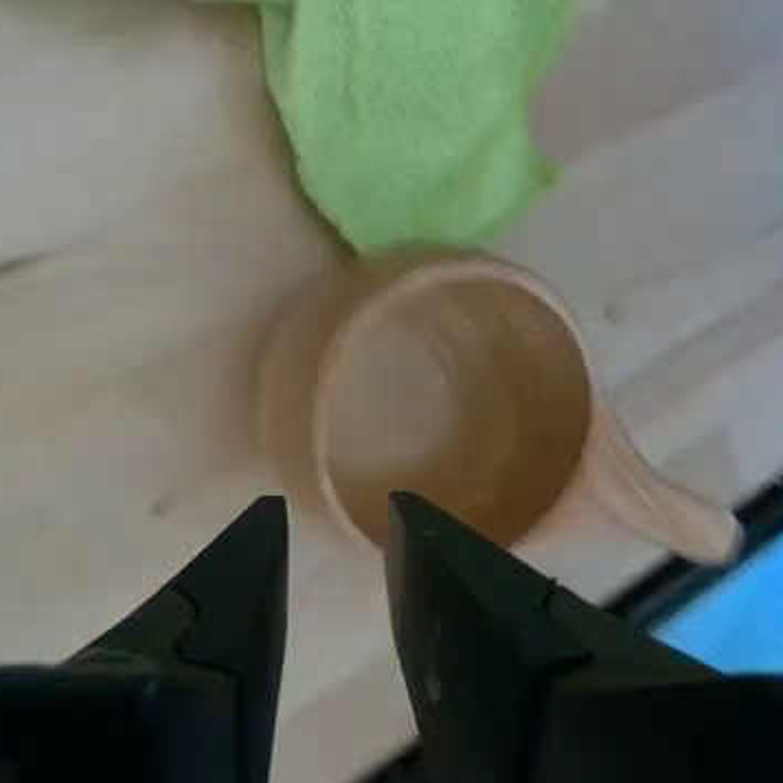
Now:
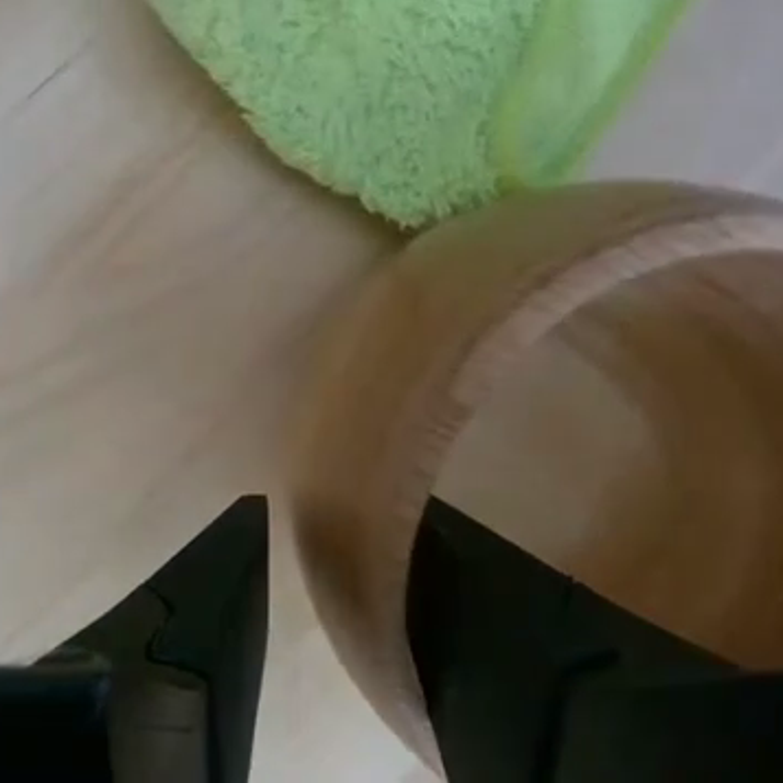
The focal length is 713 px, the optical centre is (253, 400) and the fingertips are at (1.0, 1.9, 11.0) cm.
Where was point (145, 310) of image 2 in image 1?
[196, 246]
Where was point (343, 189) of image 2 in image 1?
[331, 219]
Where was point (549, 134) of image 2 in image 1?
[446, 232]
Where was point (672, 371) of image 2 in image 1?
[467, 360]
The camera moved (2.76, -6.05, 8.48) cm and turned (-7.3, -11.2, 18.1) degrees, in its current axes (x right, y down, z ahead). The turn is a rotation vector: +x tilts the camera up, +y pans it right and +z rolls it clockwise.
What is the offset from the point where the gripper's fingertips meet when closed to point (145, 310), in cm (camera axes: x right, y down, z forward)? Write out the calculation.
Same point in image 1: (196, 246)
Lens distortion: small
Without the rotation = (196, 246) rotated by (7.3, 11.2, -18.1) degrees = (273, 154)
Parallax in y = 154 - 310 = -156 px
Pixels from centre = 154 - 400 = -246 px
Depth = (focal length * move down - pixels from centre * move ahead) / parallax = (713 * (-6.05) - (-246) * 8.48) / (-156) = (-4313.65 - (-2086.08)) / (-156) = -2227.57 / (-156) = 14.3 cm
Right of the camera = (x - centre x) * depth / focal length = (145 - 253) * 14.3 / 713 = -2.2 cm
Down from the camera = (y - centre y) * depth / focal length = (310 - 400) * 14.3 / 713 = -1.8 cm
From the fingertips = (right, down, depth) - fingertips = (-2.2, -1.8, 14.3) - (1.0, 1.9, 11.0) = (-3.2, -3.7, 3.3) cm
Between the fingers? no
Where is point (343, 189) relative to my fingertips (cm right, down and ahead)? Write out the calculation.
Same point in image 1: (331, 219)
Lens distortion: small
Without the rotation = (331, 219) rotated by (7.3, 11.2, -18.1) degrees = (400, 72)
Parallax in y = 72 - 189 = -117 px
Pixels from centre = 72 - 400 = -328 px
Depth = (focal length * move down - pixels from centre * move ahead) / parallax = (713 * (-6.05) - (-328) * 8.48) / (-117) = (-4313.65 - (-2781.44)) / (-117) = -1532.21 / (-117) = 13.1 cm
Right of the camera = (x - centre x) * depth / focal length = (343 - 253) * 13.1 / 713 = 1.7 cm
Down from the camera = (y - centre y) * depth / focal length = (189 - 400) * 13.1 / 713 = -3.9 cm
From the fingertips = (right, down, depth) - fingertips = (1.7, -3.9, 13.1) - (1.0, 1.9, 11.0) = (0.7, -5.8, 2.1) cm
Between the fingers? no
